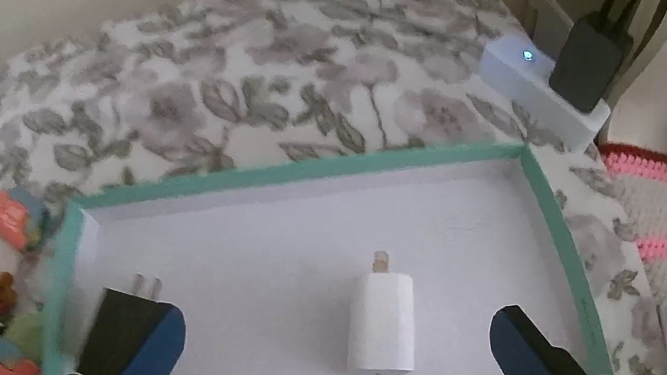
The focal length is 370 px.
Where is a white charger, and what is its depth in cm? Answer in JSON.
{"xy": [380, 324], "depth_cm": 14.0}
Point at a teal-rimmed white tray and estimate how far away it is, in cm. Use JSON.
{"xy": [304, 166], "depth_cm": 20.2}
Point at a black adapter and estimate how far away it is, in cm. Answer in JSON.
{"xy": [589, 70], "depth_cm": 19.8}
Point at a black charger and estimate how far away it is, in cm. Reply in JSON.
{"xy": [121, 310], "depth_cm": 15.9}
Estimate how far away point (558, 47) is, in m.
0.377
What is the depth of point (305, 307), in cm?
18.7
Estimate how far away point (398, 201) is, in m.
0.219
